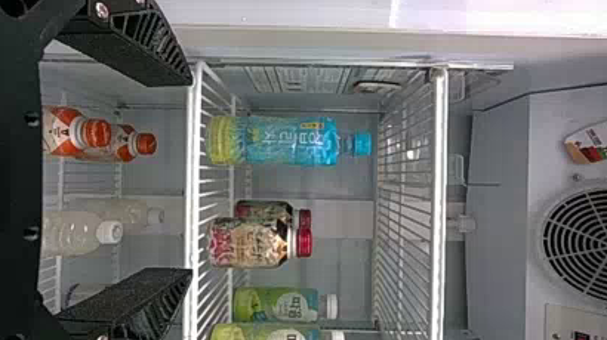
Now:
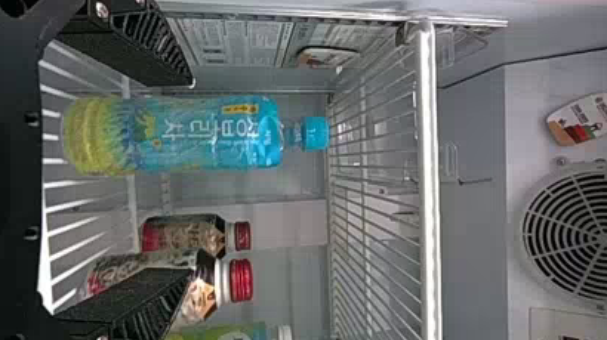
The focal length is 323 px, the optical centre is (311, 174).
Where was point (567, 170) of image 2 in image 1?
[582, 185]
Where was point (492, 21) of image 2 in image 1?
[500, 66]
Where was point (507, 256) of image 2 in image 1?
[525, 257]
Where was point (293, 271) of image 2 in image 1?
[342, 258]
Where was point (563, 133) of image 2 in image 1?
[578, 153]
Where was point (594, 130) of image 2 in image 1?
[606, 152]
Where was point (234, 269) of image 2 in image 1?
[300, 234]
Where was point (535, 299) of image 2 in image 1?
[550, 296]
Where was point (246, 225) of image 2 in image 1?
[308, 212]
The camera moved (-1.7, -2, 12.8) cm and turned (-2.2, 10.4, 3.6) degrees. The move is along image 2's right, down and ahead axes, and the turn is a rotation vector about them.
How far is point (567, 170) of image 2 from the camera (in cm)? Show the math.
Match in image 1: (582, 185)
Lens distortion: small
With the camera's turn undone = (582, 185) rotated by (2.2, -10.4, -3.6) degrees = (494, 159)
Parallax in x = 494 − 567 = -73 px
Pixels from centre = 494 − 311 = 183 px
Depth = (focal length × move right − pixels from centre × move ahead) / parallax = (323 × (-1.7) − 183 × 12.8) / (-73) = (-549.1 − 2342.4) / (-73) = -2891.5 / (-73) = 39.6 cm
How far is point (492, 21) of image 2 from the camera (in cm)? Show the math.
Match in image 1: (500, 66)
Lens distortion: small
With the camera's turn undone = (500, 66) rotated by (2.2, -10.4, -3.6) degrees = (423, 52)
Parallax in x = 423 − 492 = -69 px
Pixels from centre = 423 − 311 = 112 px
Depth = (focal length × move right − pixels from centre × move ahead) / parallax = (323 × (-1.7) − 112 × 12.8) / (-69) = (-549.1 − 1433.6) / (-69) = -1982.7 / (-69) = 28.7 cm
